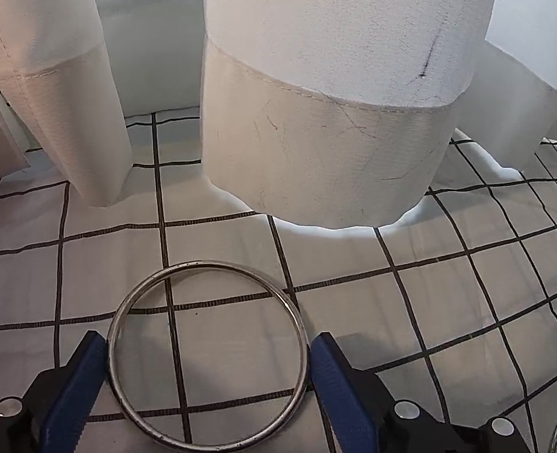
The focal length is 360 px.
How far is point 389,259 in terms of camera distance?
0.519ft

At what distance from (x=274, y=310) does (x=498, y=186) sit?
6.75 inches

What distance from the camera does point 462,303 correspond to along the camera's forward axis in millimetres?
149

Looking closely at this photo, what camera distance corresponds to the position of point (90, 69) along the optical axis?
0.111 metres

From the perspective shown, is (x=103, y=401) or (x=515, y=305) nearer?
(x=103, y=401)

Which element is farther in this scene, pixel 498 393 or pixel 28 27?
pixel 498 393

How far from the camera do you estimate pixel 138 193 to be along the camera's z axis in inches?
6.33

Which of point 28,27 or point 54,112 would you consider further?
point 54,112

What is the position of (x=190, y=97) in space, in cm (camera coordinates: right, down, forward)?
(-5.1, -7.9, 20.6)

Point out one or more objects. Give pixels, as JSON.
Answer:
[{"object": "plain ring", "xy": [208, 358]}]

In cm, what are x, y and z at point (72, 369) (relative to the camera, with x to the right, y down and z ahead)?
(-5.3, 3.8, 7.8)

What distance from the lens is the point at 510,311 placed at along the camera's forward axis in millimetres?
150

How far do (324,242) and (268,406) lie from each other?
75 millimetres

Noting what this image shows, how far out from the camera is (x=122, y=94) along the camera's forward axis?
188 millimetres

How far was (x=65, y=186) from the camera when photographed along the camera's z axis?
161 millimetres

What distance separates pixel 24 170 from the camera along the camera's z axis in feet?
0.533

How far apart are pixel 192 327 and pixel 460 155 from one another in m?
0.198

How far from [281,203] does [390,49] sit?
8.1 centimetres
